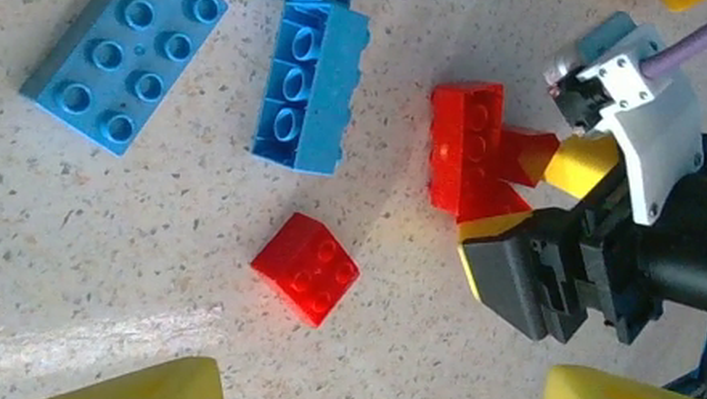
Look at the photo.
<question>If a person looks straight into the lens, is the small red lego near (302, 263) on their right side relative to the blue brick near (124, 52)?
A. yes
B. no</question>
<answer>B. no</answer>
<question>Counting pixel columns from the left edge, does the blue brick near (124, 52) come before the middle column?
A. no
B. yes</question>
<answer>B. yes</answer>
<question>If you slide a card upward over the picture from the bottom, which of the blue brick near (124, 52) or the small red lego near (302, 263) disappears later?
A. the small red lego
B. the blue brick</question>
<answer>B. the blue brick</answer>
